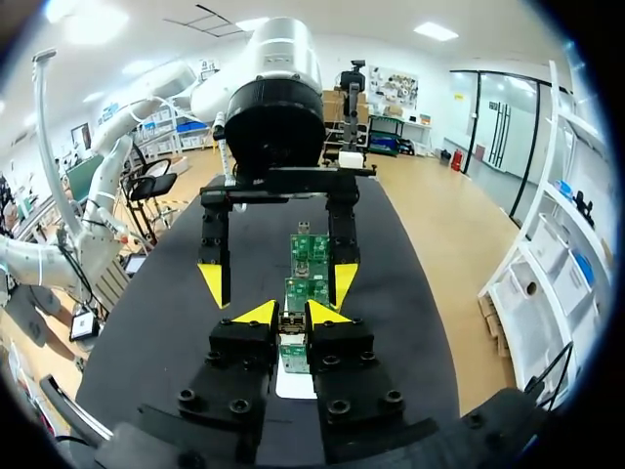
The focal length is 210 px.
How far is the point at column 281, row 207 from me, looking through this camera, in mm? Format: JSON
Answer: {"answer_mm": 606}
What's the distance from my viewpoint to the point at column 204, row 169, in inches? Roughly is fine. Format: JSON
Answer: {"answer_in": 117}
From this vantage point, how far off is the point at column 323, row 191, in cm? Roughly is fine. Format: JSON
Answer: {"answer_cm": 17}
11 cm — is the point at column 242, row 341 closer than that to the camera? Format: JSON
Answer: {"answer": true}
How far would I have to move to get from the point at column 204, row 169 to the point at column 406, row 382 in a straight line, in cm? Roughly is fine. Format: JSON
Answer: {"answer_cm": 344}
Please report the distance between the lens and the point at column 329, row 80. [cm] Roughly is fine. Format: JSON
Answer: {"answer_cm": 305}
